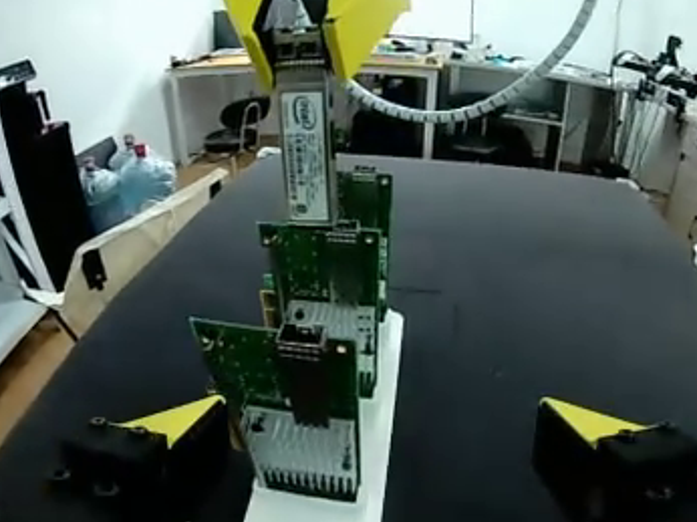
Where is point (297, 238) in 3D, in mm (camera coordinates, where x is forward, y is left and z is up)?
(217, 26, 11)

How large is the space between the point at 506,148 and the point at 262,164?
2162mm

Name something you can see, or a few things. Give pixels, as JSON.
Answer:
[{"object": "module", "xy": [303, 152]}]

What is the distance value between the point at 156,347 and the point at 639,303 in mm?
486

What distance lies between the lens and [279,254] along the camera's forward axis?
224 millimetres

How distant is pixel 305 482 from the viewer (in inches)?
7.68

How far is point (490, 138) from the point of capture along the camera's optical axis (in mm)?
2240

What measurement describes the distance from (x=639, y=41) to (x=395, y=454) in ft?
10.541

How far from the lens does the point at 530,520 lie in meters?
0.210

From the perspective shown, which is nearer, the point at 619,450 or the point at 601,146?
the point at 619,450

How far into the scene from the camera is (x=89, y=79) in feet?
6.043

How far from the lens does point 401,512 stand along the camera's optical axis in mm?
225

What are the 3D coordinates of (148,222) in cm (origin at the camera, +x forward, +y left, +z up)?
(83.0, 42.8, 7.8)

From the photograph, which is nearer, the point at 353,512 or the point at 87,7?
the point at 353,512

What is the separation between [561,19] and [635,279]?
276.3cm

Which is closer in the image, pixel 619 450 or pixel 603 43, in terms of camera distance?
pixel 619 450

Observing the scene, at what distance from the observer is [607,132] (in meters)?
2.324

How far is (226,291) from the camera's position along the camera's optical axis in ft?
1.375
